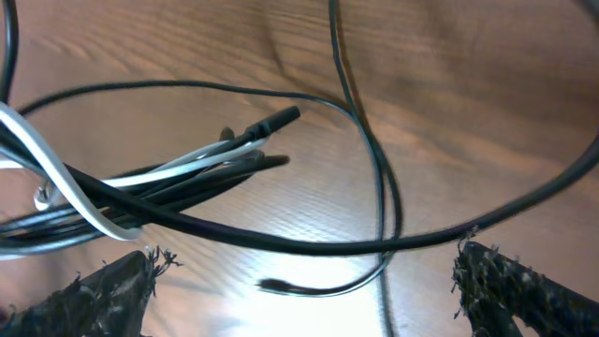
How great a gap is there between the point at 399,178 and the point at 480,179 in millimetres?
56

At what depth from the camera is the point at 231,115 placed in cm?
29.8

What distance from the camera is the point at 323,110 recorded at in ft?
0.862

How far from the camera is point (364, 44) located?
253 millimetres

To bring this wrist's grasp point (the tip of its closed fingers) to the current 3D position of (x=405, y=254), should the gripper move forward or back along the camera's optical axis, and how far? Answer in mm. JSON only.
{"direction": "forward", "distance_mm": 136}

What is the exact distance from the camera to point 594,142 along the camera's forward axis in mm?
193

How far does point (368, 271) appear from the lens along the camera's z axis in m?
0.241

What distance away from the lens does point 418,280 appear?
0.744 ft

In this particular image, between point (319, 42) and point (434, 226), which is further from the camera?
point (319, 42)

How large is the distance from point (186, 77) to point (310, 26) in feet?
0.466

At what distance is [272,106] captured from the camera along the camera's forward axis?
0.923ft

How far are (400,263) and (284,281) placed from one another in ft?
0.330

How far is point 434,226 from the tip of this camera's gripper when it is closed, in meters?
0.166

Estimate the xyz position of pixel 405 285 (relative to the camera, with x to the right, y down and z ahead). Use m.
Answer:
(0.083, 0.091, 0.230)

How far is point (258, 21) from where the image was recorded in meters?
0.293

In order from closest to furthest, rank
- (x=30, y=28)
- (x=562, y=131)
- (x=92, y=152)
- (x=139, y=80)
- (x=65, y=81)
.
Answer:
(x=562, y=131), (x=139, y=80), (x=92, y=152), (x=65, y=81), (x=30, y=28)

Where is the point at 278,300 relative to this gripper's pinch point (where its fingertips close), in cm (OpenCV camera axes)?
(-1.6, 8.4, 17.3)

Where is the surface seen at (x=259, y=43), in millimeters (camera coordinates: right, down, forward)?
(-36, -118, 291)

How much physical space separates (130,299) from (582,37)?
0.288 m

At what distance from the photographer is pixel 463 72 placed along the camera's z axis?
0.224 m

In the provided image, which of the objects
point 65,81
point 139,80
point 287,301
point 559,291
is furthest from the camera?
point 65,81

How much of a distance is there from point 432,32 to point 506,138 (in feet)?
0.316

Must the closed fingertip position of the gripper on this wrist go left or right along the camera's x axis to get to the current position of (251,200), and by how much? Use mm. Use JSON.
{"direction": "left", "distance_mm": 42}

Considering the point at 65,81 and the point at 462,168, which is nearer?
the point at 462,168

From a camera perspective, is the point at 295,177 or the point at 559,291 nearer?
the point at 559,291

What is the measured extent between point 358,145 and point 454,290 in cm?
12.8

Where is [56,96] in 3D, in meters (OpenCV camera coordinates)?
(-0.325, -0.095, 0.406)
